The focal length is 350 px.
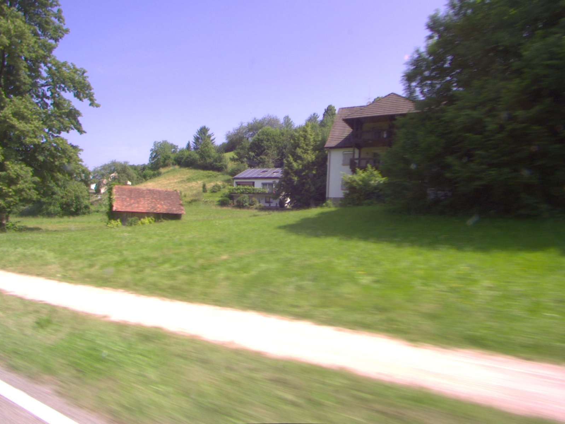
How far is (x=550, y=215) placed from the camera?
44.7 ft

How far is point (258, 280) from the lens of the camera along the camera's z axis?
7625 mm

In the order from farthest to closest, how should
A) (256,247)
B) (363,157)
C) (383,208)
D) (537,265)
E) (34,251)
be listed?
(363,157)
(383,208)
(34,251)
(256,247)
(537,265)

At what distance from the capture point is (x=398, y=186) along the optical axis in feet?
64.9

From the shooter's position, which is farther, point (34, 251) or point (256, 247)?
point (34, 251)

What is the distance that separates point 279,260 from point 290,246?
10.3ft

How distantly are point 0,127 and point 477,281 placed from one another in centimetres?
3501

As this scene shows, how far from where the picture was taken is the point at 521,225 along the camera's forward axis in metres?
13.2

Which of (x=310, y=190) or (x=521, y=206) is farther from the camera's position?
(x=310, y=190)

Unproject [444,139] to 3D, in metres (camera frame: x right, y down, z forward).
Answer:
(8.41, -3.62, 18.01)

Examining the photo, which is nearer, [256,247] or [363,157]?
[256,247]

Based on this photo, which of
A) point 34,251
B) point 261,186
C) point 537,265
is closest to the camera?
point 537,265

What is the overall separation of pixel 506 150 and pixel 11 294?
16413 millimetres

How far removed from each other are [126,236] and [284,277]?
15.8 meters

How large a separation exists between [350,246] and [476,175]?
626 cm

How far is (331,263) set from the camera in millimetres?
9742

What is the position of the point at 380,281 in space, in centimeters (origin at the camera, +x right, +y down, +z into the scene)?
(222, 151, 781)

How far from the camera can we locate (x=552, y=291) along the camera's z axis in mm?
6332

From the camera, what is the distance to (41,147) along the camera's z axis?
31598mm

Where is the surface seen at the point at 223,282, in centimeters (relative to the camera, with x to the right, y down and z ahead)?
(-137, 159, 809)

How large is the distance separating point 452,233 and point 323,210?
17.8m

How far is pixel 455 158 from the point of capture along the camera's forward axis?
15683mm

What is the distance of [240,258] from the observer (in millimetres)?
10879
